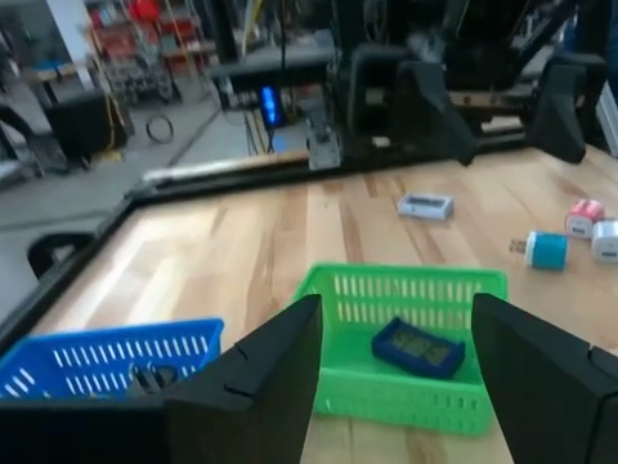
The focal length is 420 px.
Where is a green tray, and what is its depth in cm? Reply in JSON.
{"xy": [367, 391], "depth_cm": 24.6}
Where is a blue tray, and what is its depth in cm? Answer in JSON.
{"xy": [76, 362], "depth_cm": 30.2}
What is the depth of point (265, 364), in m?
0.067
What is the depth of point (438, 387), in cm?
22.3
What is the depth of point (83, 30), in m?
3.892
